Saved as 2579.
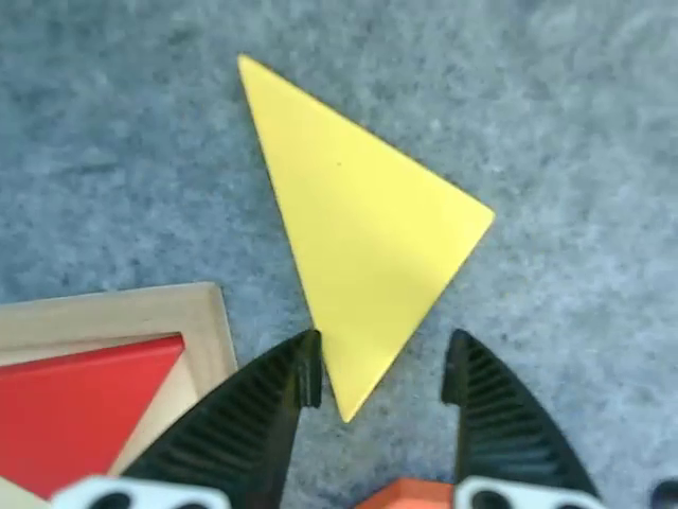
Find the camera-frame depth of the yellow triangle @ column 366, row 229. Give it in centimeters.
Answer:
11.6 cm
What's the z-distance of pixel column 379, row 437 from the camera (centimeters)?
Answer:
14.0 cm
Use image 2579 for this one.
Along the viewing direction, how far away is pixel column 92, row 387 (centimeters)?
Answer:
12.9 cm
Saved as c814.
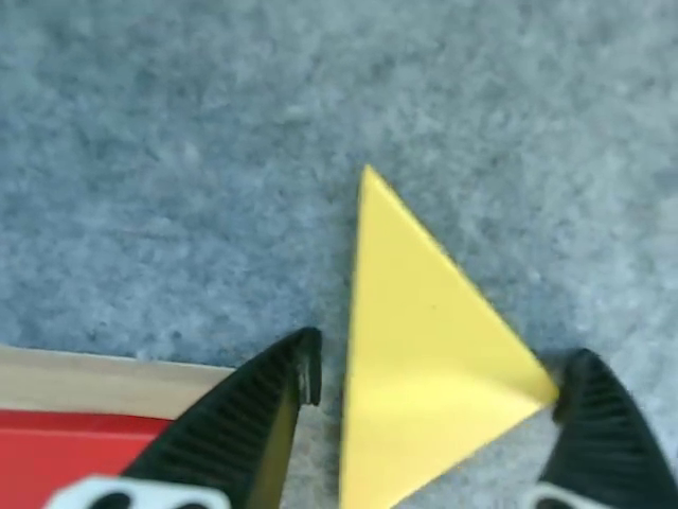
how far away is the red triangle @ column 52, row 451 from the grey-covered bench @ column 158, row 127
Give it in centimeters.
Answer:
8.5 cm
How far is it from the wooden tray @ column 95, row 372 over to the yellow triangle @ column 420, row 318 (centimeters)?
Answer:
7.7 cm
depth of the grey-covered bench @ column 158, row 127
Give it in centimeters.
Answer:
10.2 cm
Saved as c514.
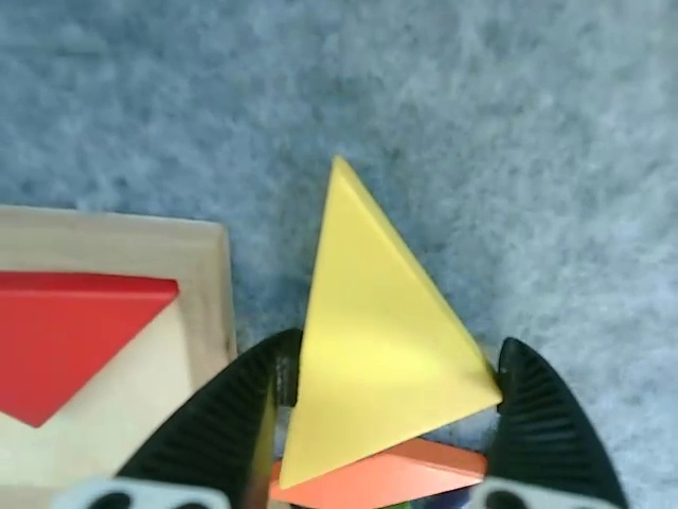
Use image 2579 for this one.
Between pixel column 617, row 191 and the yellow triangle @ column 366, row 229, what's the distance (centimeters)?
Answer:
6.2 cm
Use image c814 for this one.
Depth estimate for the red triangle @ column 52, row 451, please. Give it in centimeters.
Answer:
11.9 cm
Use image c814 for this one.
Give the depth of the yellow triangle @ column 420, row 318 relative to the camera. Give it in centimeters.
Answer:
10.6 cm
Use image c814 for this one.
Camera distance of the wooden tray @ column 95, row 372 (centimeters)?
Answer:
11.4 cm
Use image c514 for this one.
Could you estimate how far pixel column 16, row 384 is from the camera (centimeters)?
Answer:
12.3 cm
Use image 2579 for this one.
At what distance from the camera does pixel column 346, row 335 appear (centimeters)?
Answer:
12.4 cm
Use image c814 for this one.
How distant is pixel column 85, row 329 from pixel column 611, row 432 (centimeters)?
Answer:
11.8 cm
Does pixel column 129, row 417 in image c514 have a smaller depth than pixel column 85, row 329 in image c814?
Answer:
nope
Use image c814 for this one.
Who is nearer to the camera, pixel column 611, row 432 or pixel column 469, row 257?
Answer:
pixel column 611, row 432
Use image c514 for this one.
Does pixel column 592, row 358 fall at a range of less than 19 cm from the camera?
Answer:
yep
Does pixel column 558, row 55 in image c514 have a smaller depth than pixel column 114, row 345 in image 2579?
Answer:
yep
